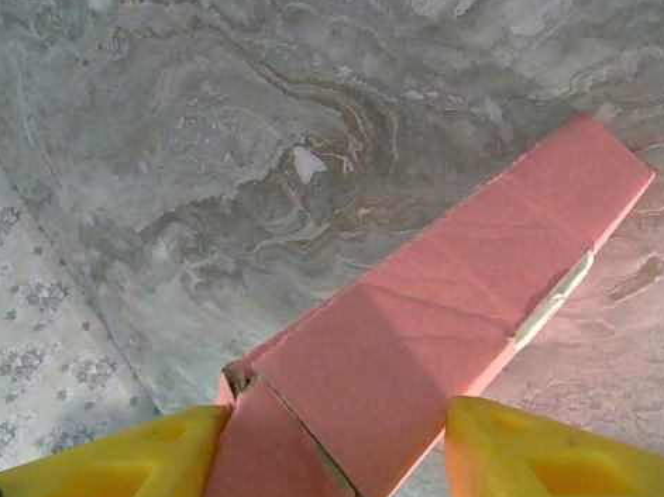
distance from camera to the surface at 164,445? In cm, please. Around 7.7cm
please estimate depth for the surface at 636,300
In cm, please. Around 17.9cm
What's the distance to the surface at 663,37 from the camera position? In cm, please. Around 13.7cm
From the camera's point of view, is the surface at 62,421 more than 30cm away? Yep
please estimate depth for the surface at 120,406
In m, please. Around 0.720m
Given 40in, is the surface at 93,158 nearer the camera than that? Yep
